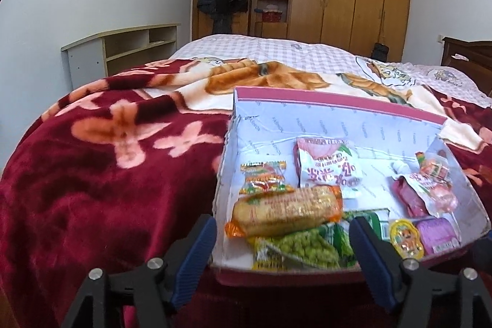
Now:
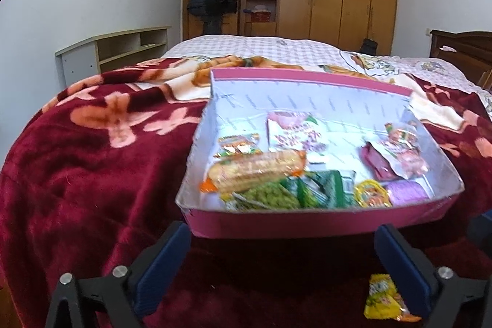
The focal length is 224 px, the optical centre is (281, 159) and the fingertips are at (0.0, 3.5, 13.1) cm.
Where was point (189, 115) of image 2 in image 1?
[205, 131]
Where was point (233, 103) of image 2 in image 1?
[257, 125]
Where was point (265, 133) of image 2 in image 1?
[292, 160]
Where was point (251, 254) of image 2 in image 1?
[283, 303]
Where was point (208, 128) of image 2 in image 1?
[230, 155]
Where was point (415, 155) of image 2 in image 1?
[446, 190]
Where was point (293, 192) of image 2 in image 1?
[330, 239]
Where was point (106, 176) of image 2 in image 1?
[114, 207]
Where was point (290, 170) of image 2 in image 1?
[328, 215]
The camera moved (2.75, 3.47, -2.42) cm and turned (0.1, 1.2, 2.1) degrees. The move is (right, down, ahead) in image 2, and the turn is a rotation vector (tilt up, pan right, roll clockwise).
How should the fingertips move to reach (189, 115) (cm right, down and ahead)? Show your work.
In image 1: (205, 131)
Lens distortion: too large to triangulate
Estimated depth ≈ 32.6 cm
Right of the camera ≈ -14.3 cm
Down from the camera ≈ -7.0 cm
From the fingertips = (right, down, depth) - fingertips = (-14.3, -7.0, 32.6) - (0.0, 3.5, 13.1) = (-14.3, -10.5, 19.5) cm
Is that point where the fingertips would close? no
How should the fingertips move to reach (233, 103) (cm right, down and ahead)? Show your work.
In image 1: (257, 125)
Lens distortion: too large to triangulate
Estimated depth ≈ 27.3 cm
Right of the camera ≈ -6.1 cm
Down from the camera ≈ -7.2 cm
From the fingertips = (right, down, depth) - fingertips = (-6.1, -7.2, 27.3) - (0.0, 3.5, 13.1) = (-6.1, -10.7, 14.2) cm
Is that point where the fingertips would close? no
